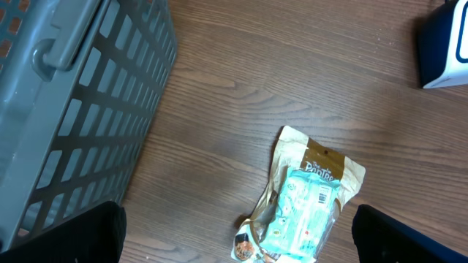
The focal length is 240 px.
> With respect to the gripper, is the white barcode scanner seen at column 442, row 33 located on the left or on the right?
right
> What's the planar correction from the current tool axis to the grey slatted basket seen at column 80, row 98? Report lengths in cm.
10.8 cm to the left, 2.0 cm up
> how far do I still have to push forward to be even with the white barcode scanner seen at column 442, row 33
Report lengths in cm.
approximately 30.0 cm
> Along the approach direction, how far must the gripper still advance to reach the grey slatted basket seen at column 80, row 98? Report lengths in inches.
approximately 3.5 in
